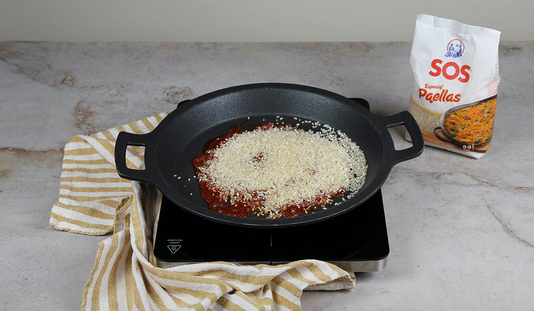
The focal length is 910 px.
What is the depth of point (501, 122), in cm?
141.5
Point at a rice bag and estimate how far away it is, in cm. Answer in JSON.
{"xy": [455, 84], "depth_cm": 128.3}
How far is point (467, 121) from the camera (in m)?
1.30
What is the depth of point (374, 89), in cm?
149.8
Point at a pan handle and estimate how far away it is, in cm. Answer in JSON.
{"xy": [413, 133], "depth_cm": 120.2}
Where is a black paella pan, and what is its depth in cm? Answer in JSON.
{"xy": [260, 106], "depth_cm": 135.5}
